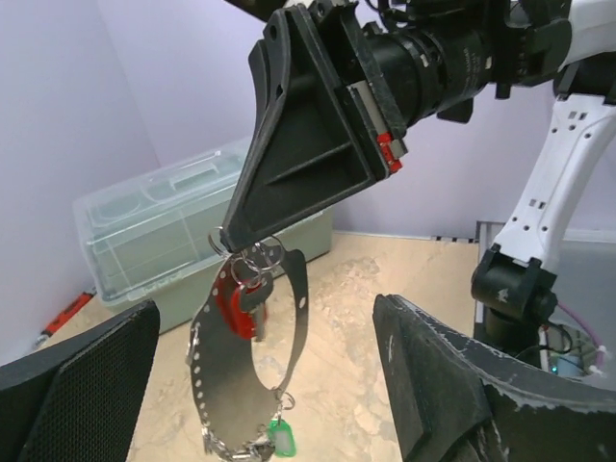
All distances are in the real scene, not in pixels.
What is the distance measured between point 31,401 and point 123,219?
581mm

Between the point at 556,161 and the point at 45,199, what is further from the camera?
the point at 45,199

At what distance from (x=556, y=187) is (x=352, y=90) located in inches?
14.31

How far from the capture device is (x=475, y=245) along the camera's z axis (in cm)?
76.6

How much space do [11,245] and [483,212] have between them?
0.856 meters

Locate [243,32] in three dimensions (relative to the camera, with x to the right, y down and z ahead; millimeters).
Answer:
(-118, -364, 754)

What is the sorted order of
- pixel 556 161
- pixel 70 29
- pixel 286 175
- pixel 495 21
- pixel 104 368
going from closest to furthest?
pixel 104 368 → pixel 286 175 → pixel 495 21 → pixel 556 161 → pixel 70 29

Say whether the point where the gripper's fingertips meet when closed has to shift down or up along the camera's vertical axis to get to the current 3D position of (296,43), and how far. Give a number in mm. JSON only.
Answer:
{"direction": "up", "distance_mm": 120}

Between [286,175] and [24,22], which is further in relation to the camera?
[24,22]

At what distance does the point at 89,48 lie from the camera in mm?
819

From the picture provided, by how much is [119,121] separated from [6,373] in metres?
0.937

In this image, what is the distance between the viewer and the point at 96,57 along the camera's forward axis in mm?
836

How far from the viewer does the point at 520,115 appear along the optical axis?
0.672 metres

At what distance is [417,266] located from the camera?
742 mm

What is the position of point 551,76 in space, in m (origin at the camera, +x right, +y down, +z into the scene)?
(0.169, -0.107, 0.290)

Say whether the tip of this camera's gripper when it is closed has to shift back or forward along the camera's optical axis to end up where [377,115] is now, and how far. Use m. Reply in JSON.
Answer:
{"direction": "forward", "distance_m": 0.060}

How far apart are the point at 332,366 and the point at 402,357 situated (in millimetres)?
495

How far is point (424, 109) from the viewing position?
24.6 centimetres

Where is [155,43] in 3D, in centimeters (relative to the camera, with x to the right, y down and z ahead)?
(-31.1, -38.1, 83.1)

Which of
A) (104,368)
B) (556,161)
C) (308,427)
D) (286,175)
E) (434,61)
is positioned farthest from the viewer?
(308,427)

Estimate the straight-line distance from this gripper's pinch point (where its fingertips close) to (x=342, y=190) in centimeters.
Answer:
8.9

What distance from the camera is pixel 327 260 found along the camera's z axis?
0.795 meters

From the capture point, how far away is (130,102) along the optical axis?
36.44 inches

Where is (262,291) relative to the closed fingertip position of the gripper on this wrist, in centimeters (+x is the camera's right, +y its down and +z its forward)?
(-1.1, 0.6, 6.9)

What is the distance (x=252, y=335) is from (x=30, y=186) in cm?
70.2

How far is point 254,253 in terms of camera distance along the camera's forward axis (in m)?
0.211

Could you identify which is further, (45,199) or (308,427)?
(45,199)
